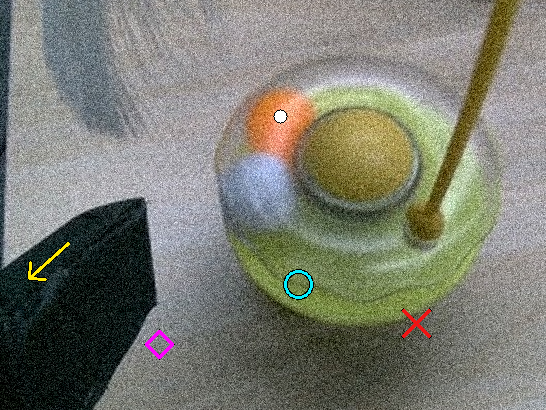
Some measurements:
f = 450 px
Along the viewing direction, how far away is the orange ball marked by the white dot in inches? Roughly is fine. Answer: I'd say 5 inches.
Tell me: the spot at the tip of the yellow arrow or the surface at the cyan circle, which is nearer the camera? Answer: Should be the spot at the tip of the yellow arrow.
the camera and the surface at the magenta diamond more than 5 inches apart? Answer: yes
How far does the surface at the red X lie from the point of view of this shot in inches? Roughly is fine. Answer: I'd estimate 7 inches.
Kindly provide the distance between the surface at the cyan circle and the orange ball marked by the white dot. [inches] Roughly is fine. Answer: Approximately 2 inches.
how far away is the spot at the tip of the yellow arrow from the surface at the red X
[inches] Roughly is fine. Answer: Roughly 5 inches.
